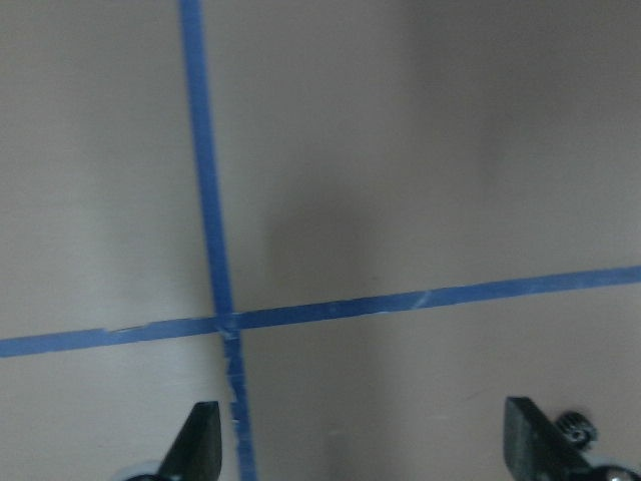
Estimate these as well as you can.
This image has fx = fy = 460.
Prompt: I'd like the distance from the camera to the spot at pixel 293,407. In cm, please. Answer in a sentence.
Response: The spot at pixel 293,407 is at a depth of 26.1 centimeters.

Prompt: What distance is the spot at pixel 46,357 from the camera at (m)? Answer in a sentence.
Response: The z-distance from the camera to the spot at pixel 46,357 is 0.247 meters.

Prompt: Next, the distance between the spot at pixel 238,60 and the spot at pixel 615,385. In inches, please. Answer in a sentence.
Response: The distance from the spot at pixel 238,60 to the spot at pixel 615,385 is 10.8 inches.

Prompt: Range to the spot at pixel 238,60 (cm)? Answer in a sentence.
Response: The depth of the spot at pixel 238,60 is 22.0 centimeters.

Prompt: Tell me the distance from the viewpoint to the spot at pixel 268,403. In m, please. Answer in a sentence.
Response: Relative to the camera, the spot at pixel 268,403 sits at a depth of 0.259 meters.

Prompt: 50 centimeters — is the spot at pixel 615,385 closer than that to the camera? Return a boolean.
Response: True

